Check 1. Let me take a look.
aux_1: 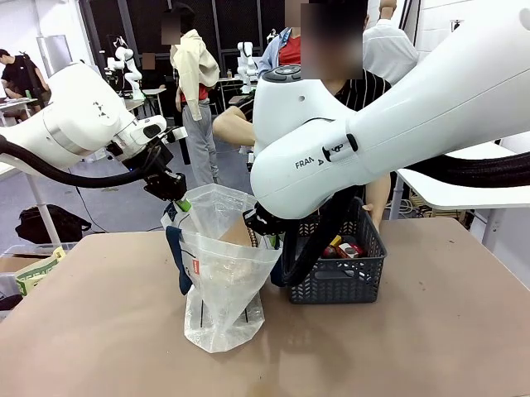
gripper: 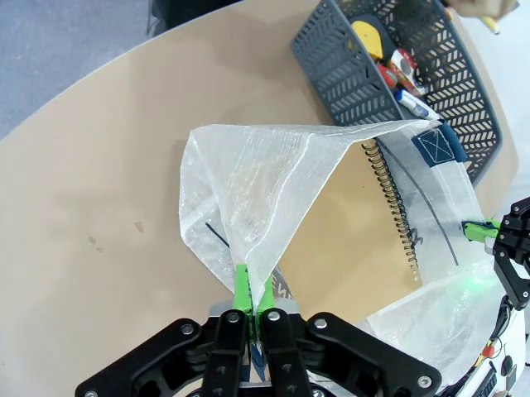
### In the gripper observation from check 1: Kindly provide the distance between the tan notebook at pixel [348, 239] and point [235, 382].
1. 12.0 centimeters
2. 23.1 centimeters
2

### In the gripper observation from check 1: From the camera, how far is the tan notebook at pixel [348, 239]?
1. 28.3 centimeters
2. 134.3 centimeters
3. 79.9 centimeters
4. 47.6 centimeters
1

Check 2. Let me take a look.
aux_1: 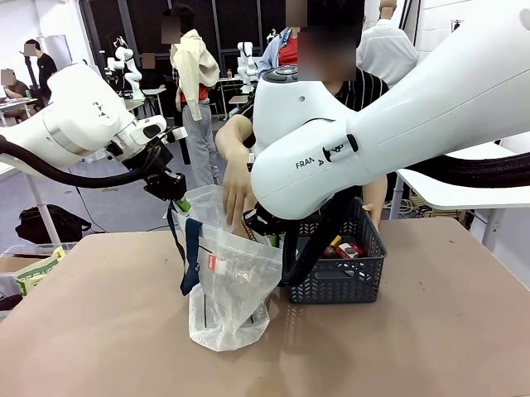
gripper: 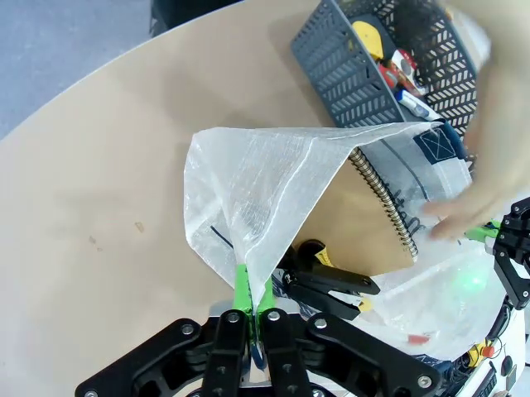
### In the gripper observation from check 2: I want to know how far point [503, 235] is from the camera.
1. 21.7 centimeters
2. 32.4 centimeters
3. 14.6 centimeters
1

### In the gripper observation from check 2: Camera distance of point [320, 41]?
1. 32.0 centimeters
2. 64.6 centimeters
1

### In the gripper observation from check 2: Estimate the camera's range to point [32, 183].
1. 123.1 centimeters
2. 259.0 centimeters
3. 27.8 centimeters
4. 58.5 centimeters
3

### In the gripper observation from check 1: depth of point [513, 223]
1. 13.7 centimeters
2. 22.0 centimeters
2

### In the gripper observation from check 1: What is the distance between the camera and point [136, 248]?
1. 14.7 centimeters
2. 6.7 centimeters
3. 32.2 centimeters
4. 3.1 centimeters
3

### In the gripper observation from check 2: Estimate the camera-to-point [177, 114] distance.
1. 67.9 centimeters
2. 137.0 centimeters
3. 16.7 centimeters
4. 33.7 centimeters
4

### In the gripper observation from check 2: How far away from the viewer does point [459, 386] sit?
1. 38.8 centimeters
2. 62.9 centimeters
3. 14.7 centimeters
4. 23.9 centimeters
2

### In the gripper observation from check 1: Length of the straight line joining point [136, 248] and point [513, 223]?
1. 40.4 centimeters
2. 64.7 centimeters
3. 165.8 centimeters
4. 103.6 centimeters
1

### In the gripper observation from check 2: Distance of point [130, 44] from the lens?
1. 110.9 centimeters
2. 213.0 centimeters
1

